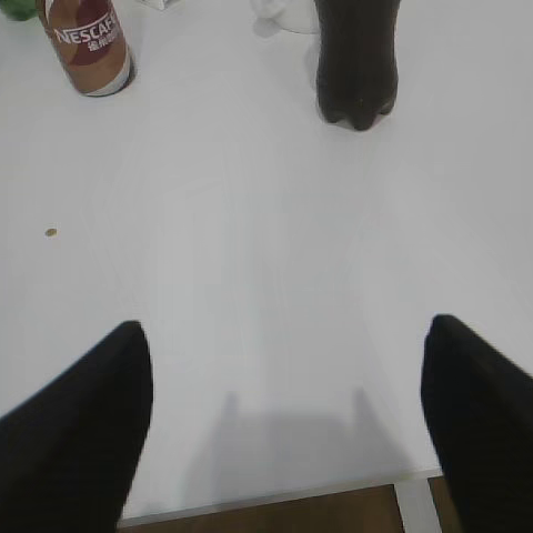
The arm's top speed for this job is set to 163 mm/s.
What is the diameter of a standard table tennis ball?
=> A standard table tennis ball is 40 mm across.
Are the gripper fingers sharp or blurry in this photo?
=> The gripper fingers look dark and blurry.
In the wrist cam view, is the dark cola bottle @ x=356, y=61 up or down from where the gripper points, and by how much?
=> Up 4.0 centimeters
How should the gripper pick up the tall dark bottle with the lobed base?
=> Grip it gently around the sides and keep it upright so that it doesn't tip or get squashed.
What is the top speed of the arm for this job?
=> The arm's top speed is 163 mm/s.
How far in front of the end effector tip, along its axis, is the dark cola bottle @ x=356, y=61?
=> About 22.9 centimeters
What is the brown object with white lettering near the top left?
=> It is a Nescafe drink container.
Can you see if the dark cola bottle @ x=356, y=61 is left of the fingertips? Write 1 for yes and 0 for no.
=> 0
